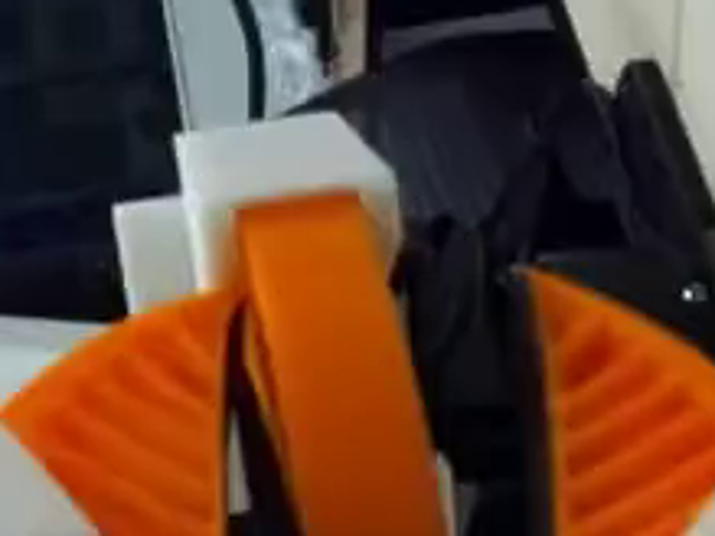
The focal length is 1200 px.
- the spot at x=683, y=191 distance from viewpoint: 43.0 centimetres.
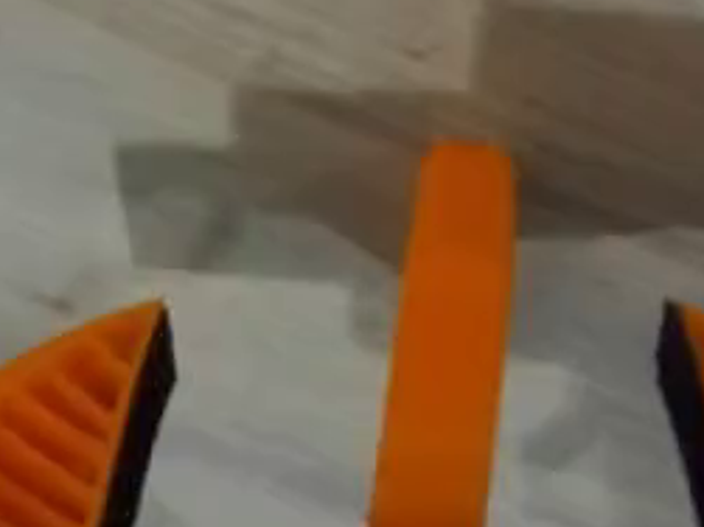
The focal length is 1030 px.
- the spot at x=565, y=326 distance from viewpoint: 24.4 centimetres.
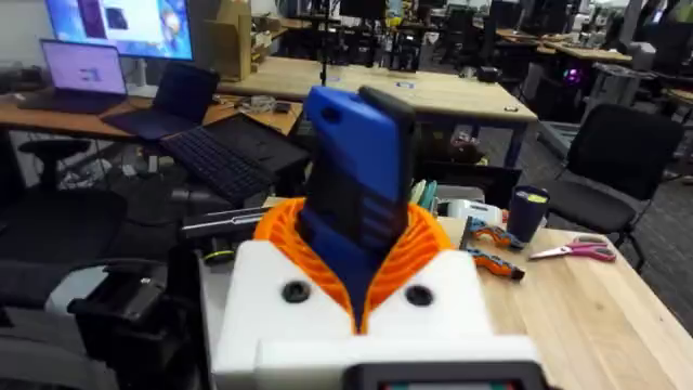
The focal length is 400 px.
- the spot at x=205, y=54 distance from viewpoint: 224.8 centimetres.
